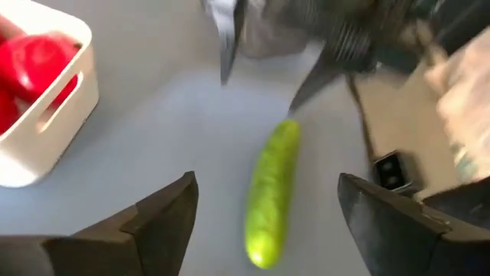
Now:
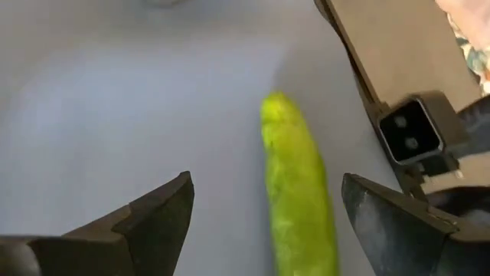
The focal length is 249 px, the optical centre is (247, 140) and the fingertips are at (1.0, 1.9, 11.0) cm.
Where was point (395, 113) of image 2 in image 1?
[383, 160]
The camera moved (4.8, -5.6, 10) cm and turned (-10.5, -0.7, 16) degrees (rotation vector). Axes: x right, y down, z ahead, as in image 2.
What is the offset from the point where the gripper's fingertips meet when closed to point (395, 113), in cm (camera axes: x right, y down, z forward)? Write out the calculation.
Same point in image 1: (383, 160)
Lens distortion: small
Without the rotation = (383, 160) rotated by (10.5, 0.7, -16) degrees = (383, 75)
Shift in y = 75 - 113 = -38 px
Pixels from centre = 75 - 140 = -65 px
Depth = (focal length * move down - pixels from centre * move ahead) / shift = (249 * (-5.6) - (-65) * 10) / (-38) = (-1394.4 - (-650)) / (-38) = -744.4 / (-38) = 19.6 cm
Right of the camera: about 11.9 cm
Down from the camera: about -2.2 cm
Offset = (right, down, depth) - fingertips = (11.9, -2.2, 19.6) - (1.0, 1.9, 11.0) = (10.9, -4.1, 8.6) cm
Would closing now pinch that exact spot? no
